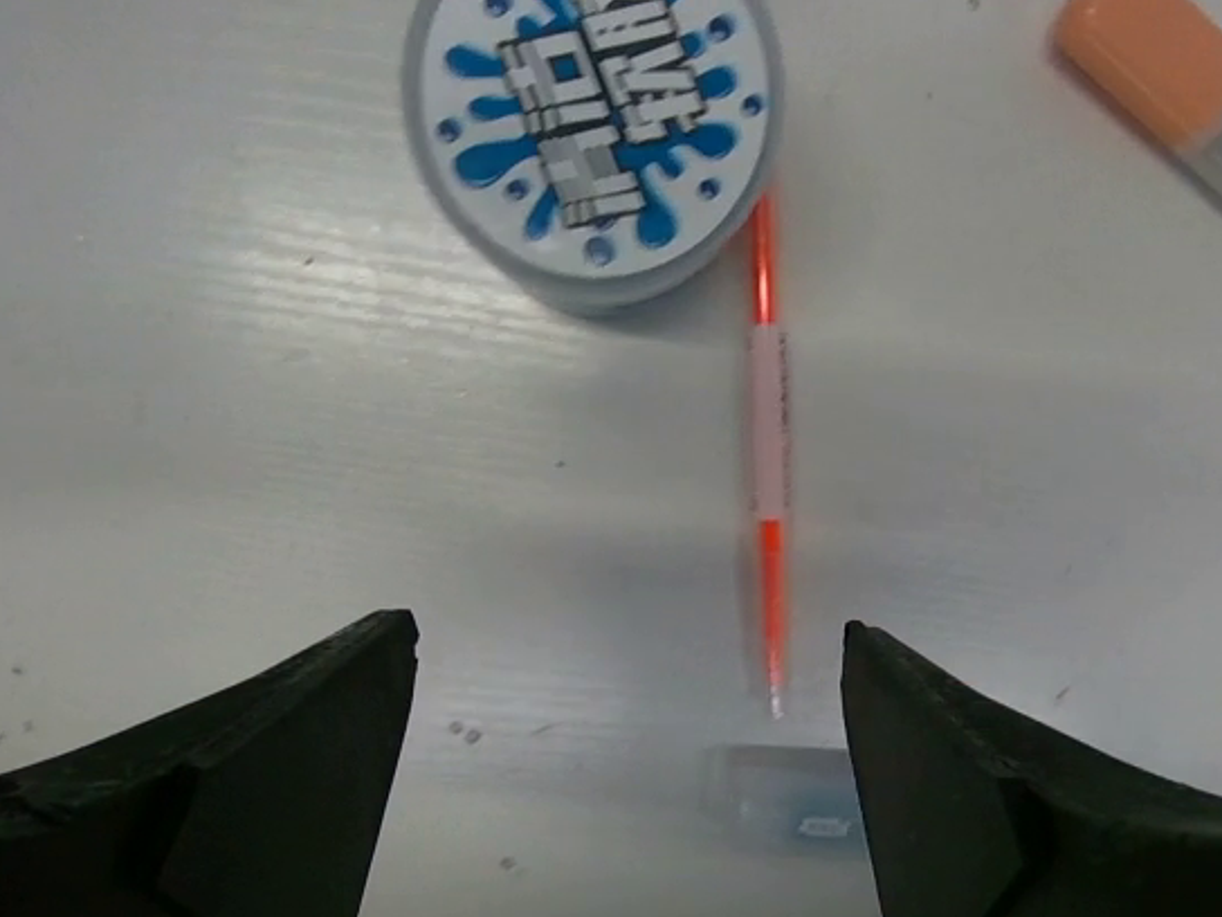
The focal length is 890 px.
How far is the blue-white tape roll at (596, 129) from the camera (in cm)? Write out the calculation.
Real size ≈ 6.0 cm
Edges: (416, 152), (773, 152)
Size in the image = 773 - 416 = 357 px
Distance from the camera = focal length * real size / size in the image = 890 * 6.0 / 357 = 15.0 cm
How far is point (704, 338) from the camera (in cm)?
22.1
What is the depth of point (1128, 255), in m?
0.222
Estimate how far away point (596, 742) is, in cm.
24.0
